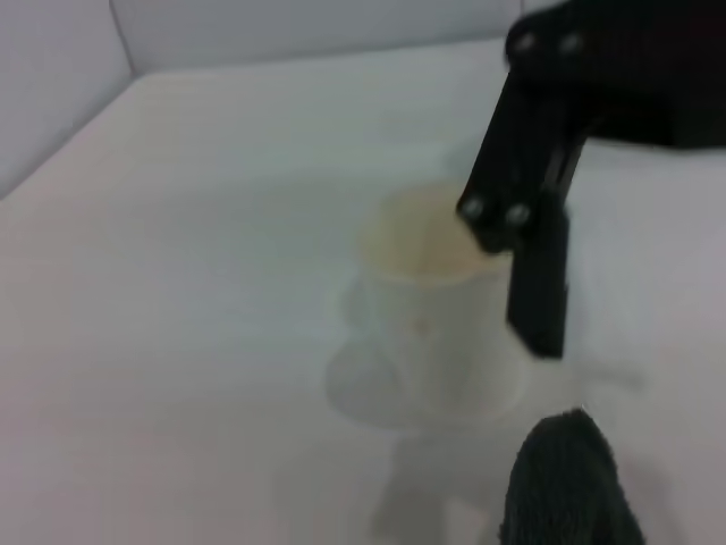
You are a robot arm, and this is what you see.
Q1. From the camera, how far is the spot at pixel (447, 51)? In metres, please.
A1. approx. 0.662 metres

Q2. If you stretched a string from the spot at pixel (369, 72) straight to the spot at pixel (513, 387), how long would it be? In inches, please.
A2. approx. 17.1 inches

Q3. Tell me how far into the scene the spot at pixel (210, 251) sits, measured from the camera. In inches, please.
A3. approx. 16.6 inches

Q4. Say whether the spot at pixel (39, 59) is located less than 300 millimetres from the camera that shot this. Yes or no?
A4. no

